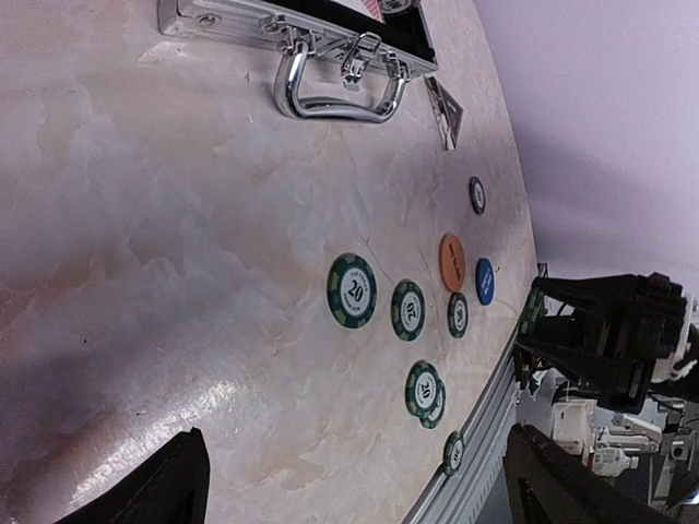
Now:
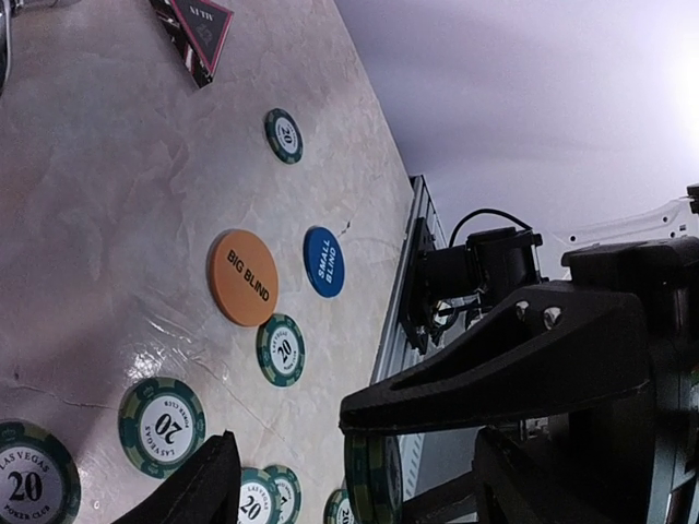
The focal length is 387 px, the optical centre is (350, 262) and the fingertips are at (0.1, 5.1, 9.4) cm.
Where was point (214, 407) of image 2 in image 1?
[427, 319]
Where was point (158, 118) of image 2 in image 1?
[430, 158]
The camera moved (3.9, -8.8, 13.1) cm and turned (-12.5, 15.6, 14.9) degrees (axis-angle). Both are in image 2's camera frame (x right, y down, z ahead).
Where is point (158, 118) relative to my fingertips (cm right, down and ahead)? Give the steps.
Match in image 1: (430, 158)
Lens distortion: too large to triangulate
Depth by eye ≈ 15.1 cm
Right of the camera ≈ -8.6 cm
Down from the camera ≈ -6.5 cm
From the fingertips = (right, down, depth) - fingertips = (-8.6, -6.5, 15.1) - (0.1, 5.1, 9.4) = (-8.7, -11.6, 5.7) cm
Between the fingers? no
